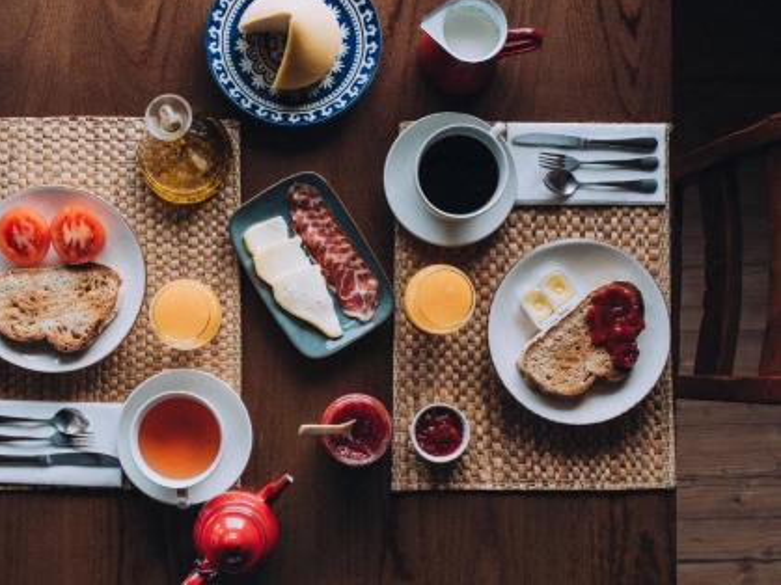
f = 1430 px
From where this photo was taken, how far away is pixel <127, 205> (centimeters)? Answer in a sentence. Pixel <127, 205> appears at a camera distance of 177 cm.
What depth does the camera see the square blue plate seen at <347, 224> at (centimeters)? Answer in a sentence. The square blue plate seen at <347, 224> is at a depth of 175 cm.
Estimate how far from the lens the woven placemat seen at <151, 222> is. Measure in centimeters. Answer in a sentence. The camera sees the woven placemat seen at <151, 222> at a depth of 177 cm.
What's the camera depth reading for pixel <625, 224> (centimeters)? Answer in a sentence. The depth of pixel <625, 224> is 177 cm.
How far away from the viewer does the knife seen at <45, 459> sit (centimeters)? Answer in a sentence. The knife seen at <45, 459> sits 173 cm from the camera.
